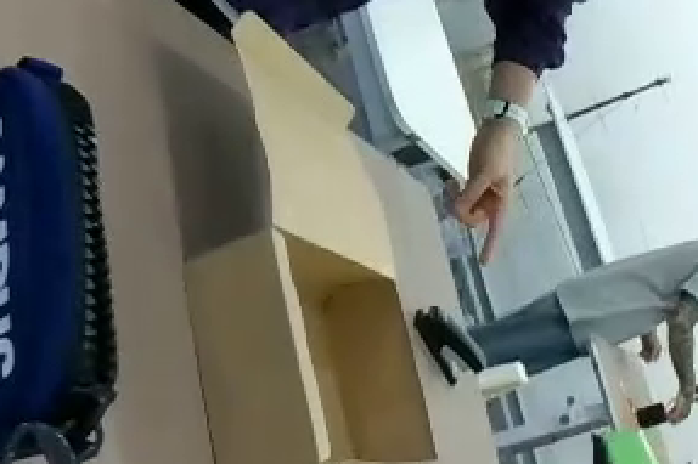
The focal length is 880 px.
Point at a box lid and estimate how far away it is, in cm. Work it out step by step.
Position in the image: (324, 202)
Opposite edges: (271, 31), (339, 254)
Apparent span = sqrt((339 - 271)^2 + (254 - 31)^2) = 233 px
True span: about 21.3 cm
Distance = focal length * true span / apparent span = 880 * 21.3 / 233 = 80.4 cm
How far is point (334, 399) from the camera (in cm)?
84.2
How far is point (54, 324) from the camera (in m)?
0.402
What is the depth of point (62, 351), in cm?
40.0
